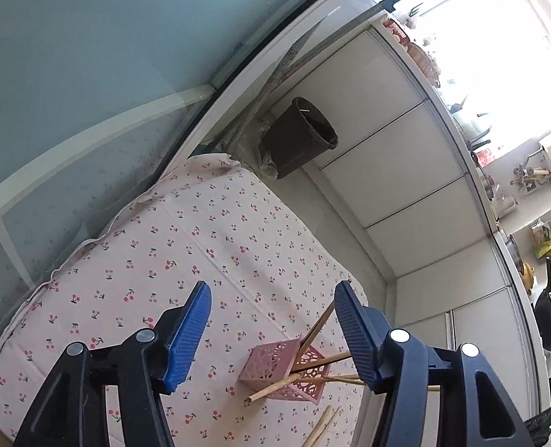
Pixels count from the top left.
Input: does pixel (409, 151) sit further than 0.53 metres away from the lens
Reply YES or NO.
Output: YES
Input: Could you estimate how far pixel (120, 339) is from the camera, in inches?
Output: About 9.4 inches
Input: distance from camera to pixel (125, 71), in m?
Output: About 0.124 metres
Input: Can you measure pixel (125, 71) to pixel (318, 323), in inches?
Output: About 11.8 inches
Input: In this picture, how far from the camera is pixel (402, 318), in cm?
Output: About 112.1 centimetres
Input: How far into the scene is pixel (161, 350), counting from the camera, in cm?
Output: About 6.7 centimetres
